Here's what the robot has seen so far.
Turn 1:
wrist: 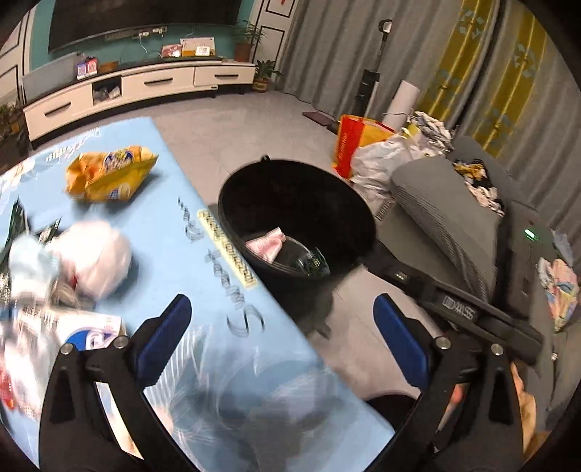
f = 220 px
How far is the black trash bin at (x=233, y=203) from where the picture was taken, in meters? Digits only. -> 0.316
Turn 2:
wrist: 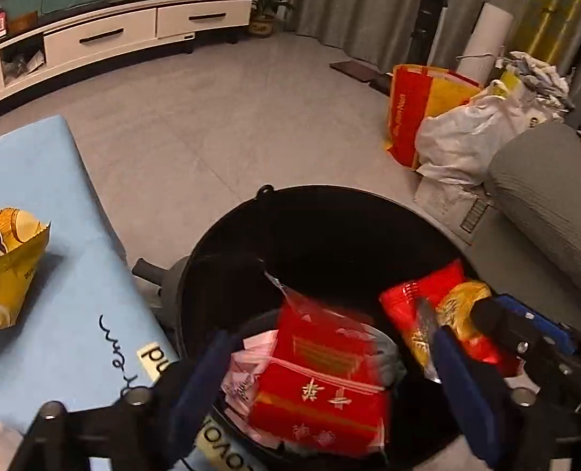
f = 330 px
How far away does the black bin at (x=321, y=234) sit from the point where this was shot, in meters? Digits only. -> 0.289
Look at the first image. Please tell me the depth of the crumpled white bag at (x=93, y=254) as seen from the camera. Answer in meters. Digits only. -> 0.128
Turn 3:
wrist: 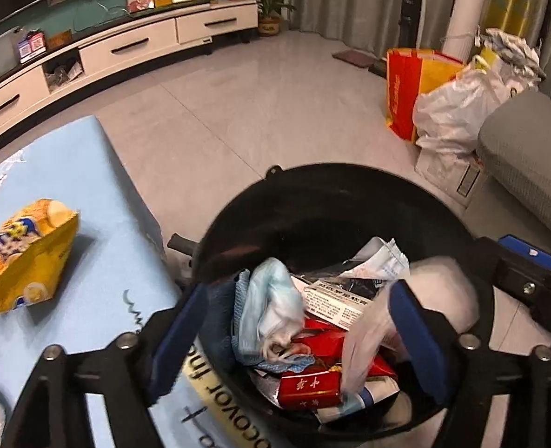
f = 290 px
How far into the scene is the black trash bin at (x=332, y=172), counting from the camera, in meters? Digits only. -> 0.248
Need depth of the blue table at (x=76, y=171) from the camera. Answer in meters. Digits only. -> 0.258
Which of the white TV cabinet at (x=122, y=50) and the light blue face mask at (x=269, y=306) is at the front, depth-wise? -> light blue face mask
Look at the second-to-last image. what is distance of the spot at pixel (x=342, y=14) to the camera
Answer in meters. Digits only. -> 1.880
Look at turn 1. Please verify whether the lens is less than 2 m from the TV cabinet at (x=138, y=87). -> Yes.
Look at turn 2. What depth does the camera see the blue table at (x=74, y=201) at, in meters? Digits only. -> 0.237
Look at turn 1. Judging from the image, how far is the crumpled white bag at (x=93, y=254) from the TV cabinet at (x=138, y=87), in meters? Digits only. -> 1.751
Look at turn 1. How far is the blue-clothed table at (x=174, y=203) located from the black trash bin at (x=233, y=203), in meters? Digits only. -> 0.089
